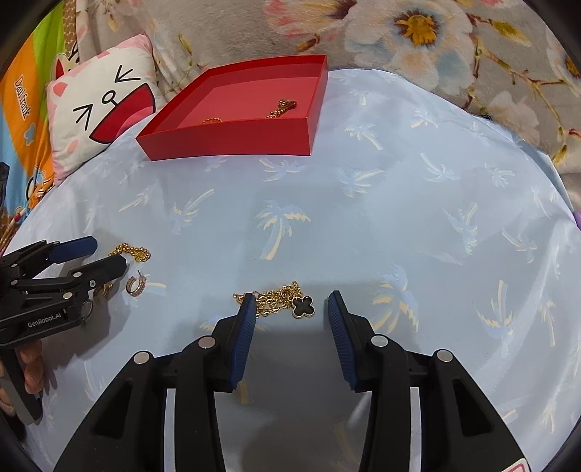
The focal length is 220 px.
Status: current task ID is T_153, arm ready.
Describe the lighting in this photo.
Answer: Soft and fairly even
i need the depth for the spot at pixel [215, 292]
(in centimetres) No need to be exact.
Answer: 14 cm.
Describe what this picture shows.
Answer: Black gripper fingers reach toward a gold chain with a dark clover-shaped pendant on pale blue fabric, with other gold jewelry, an open red box and a second black gripper nearby.
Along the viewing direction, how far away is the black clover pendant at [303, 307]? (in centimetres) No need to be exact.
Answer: 13 cm.
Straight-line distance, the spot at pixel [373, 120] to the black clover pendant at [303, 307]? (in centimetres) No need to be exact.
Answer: 25 cm.
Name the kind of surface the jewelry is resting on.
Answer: Pale blue patterned fabric
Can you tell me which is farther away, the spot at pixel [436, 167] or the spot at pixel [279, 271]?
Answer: The spot at pixel [436, 167].
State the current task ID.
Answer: The current task ID is T_153.
